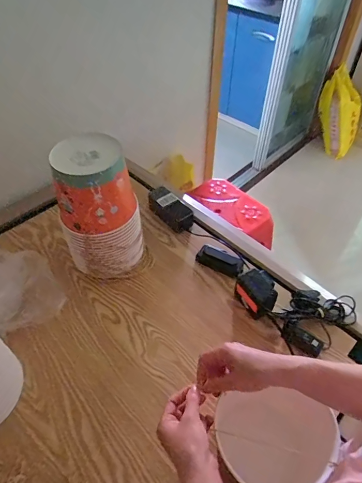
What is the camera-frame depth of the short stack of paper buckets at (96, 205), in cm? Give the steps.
Opposite edges: (83, 134), (112, 278)
True size across the view ≈ 29.9 cm
Size in the image = √((112 − 83)² + (278 − 134)²) = 147 px
Focal length ≈ 350 px
Distance from the camera = focal length × true size / size in the image = 350 × 29.9 / 147 = 71.2 cm
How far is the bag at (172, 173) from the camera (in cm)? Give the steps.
Opposite edges: (158, 162), (193, 188)
True size across the view ≈ 16.3 cm
Size in the image = √((193 − 158)² + (188 − 162)²) = 44 px
Distance from the camera = focal length × true size / size in the image = 350 × 16.3 / 44 = 129.7 cm
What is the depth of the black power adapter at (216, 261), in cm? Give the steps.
Opposite edges: (198, 251), (242, 272)
True size across the view ≈ 10.9 cm
Size in the image = √((242 − 198)² + (272 − 251)²) = 49 px
Distance from the camera = focal length × true size / size in the image = 350 × 10.9 / 49 = 77.9 cm
